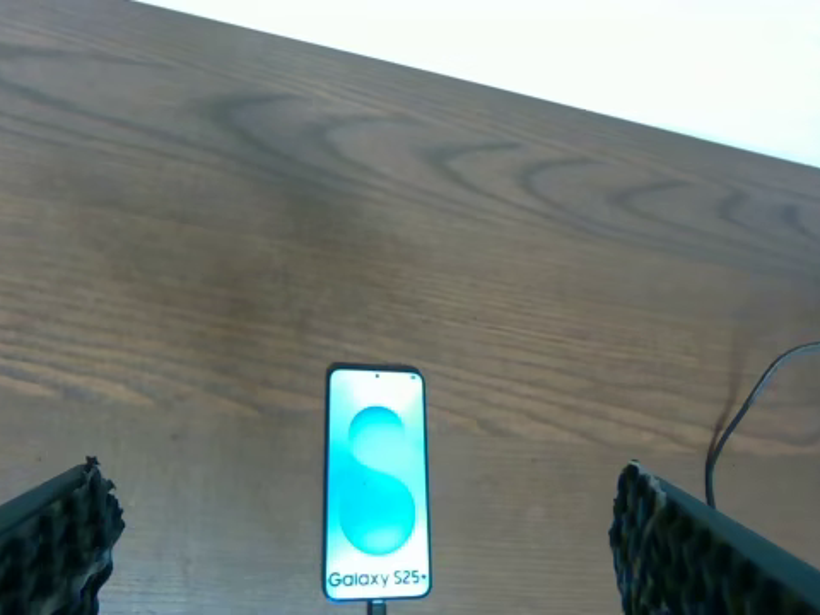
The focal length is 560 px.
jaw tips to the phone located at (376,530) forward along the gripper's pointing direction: 8.2 inches
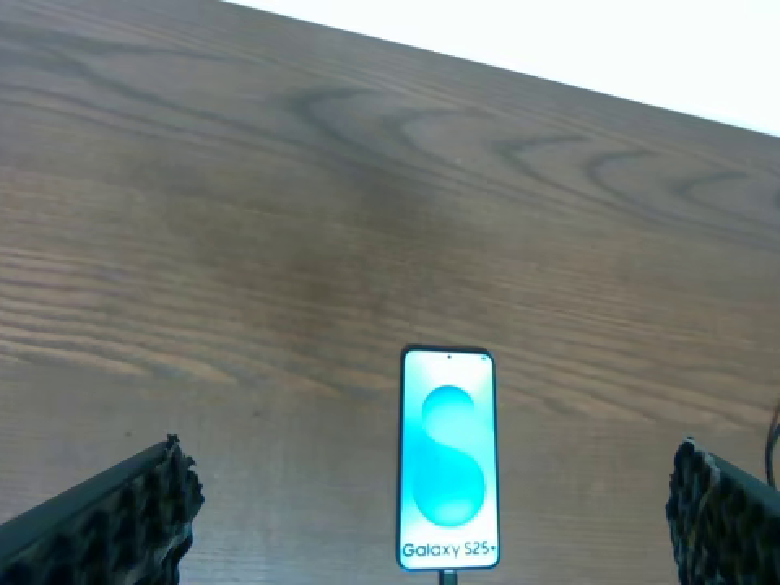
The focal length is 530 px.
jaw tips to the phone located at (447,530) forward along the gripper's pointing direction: 7.7 inches
